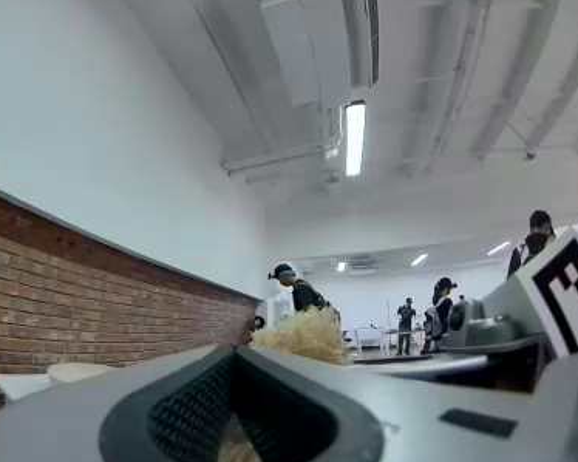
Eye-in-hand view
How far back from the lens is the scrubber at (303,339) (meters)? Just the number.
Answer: 0.134
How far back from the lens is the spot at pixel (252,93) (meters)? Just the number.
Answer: 2.347
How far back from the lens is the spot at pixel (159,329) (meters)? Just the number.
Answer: 1.456
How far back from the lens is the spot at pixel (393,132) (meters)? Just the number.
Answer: 3.136
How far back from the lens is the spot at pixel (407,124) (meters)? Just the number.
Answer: 3.006
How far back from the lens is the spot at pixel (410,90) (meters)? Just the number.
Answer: 2.480
